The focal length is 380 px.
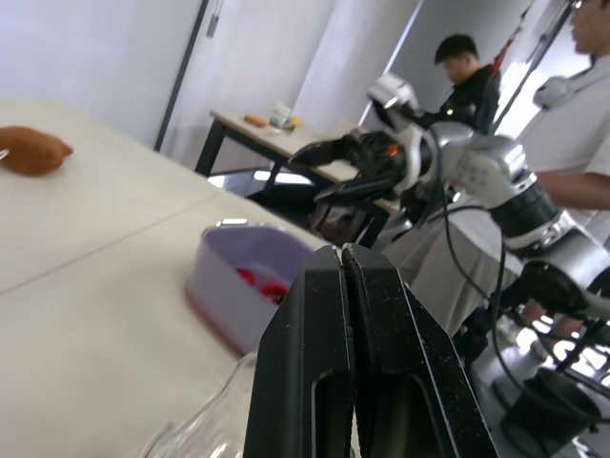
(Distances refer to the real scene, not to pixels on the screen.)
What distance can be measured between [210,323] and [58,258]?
15.8 cm

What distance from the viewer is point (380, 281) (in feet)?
0.235

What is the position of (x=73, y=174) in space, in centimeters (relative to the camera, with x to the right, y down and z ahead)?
(-32.2, -7.8, 51.6)

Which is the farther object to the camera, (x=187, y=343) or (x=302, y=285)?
(x=187, y=343)

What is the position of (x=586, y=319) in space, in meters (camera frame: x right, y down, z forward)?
(0.283, 0.089, 0.373)

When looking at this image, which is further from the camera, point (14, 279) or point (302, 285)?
point (14, 279)

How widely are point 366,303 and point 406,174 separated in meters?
0.337

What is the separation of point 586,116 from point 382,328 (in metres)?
1.100

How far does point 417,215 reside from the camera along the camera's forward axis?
424 millimetres

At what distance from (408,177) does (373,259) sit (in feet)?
1.058

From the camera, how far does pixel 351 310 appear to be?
0.069 m

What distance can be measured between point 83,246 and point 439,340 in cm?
41.1

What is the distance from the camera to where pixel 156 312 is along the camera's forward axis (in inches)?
13.56

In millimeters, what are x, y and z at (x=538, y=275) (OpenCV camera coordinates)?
(233, 45, 372)

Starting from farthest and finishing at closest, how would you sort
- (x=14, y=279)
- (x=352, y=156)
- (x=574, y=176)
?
(x=574, y=176)
(x=352, y=156)
(x=14, y=279)

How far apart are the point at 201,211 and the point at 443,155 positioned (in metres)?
0.373

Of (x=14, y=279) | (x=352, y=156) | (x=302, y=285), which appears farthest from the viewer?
(x=352, y=156)

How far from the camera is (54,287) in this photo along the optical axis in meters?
0.319

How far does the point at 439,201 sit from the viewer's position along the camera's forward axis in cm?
41.0

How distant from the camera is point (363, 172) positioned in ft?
1.290

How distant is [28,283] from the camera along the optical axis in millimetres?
311

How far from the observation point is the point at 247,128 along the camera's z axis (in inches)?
50.77
